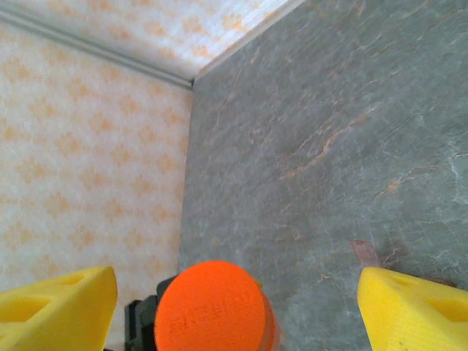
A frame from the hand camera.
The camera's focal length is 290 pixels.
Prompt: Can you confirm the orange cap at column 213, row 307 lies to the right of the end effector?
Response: No

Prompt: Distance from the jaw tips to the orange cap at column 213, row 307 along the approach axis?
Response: About 1.7 centimeters

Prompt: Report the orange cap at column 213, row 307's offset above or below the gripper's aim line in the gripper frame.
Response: Down by 3.4 centimeters

